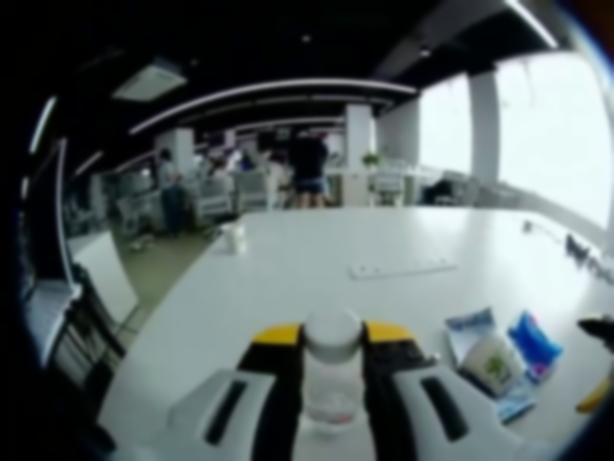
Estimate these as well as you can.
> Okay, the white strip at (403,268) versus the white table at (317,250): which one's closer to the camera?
The white strip is closer to the camera.
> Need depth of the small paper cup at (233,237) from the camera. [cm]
The camera is 54.4 cm from the small paper cup at (233,237).
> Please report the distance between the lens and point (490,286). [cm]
I'd say 35.6 cm.
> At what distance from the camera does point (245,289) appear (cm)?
40.7 cm, roughly.
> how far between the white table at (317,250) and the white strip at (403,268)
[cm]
That's roughly 24.3 cm.
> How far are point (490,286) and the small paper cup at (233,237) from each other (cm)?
Just about 69.7 cm.
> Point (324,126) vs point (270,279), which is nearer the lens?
The closer one is point (270,279).
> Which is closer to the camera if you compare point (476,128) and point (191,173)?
Point (476,128) is closer.
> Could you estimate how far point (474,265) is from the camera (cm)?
Roughly 44.8 cm from the viewpoint.
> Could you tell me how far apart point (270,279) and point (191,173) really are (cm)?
Straight line: 599.7 cm.
